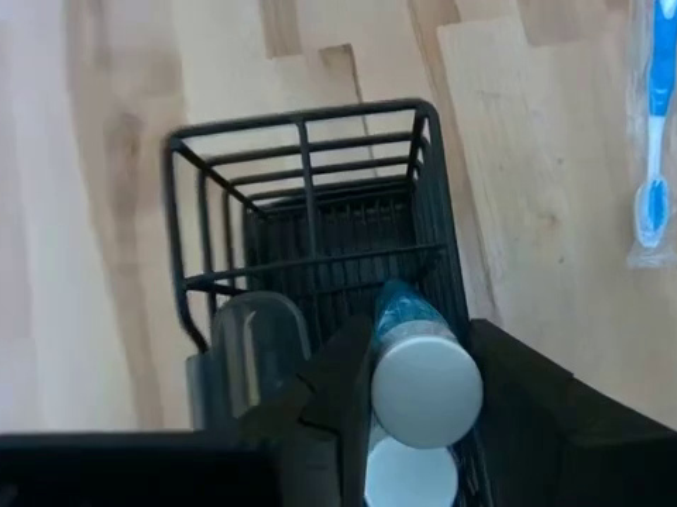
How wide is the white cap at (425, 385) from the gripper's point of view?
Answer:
20 millimetres
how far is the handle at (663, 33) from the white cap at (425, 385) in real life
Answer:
247 millimetres
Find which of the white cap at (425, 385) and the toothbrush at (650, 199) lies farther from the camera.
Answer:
the toothbrush
